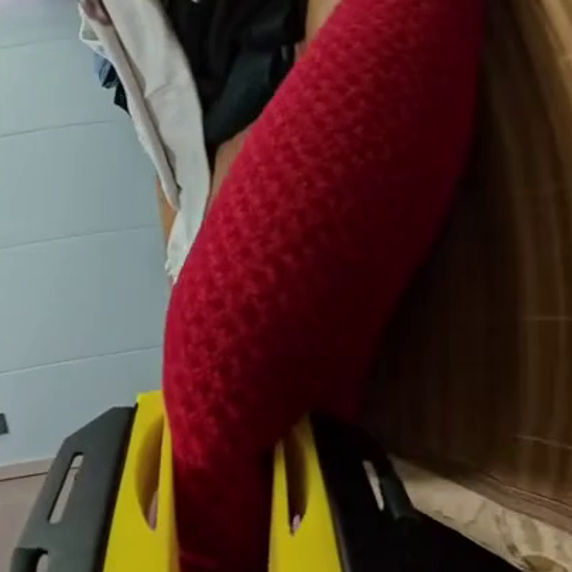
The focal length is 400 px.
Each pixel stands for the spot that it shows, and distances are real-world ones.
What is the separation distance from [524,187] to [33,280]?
1930mm

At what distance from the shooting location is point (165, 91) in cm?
71.0

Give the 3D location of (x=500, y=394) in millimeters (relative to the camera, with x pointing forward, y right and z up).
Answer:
(198, 120, -52)

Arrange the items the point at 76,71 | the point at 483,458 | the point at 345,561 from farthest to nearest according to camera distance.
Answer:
the point at 76,71, the point at 483,458, the point at 345,561

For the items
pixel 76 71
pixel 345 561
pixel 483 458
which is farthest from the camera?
pixel 76 71

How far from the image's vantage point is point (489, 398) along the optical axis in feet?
0.669

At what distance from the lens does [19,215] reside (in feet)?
5.347

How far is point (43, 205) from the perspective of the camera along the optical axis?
1.680m

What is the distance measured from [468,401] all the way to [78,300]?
183.3 centimetres

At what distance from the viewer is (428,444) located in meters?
0.242

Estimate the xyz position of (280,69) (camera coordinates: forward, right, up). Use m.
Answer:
(0.475, 0.001, 0.272)

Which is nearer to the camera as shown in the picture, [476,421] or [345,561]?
[345,561]

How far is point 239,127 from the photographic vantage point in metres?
0.638

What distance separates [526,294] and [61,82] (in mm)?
2285

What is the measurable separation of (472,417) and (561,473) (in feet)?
0.209

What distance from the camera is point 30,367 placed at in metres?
1.581

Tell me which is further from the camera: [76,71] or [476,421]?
[76,71]

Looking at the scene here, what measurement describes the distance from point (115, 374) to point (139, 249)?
2.030 feet

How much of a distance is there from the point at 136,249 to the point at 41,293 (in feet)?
1.629

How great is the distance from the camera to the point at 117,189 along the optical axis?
1826 mm

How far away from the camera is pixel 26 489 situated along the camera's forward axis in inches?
58.33

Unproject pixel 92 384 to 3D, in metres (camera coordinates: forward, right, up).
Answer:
(1.689, -0.921, -0.435)
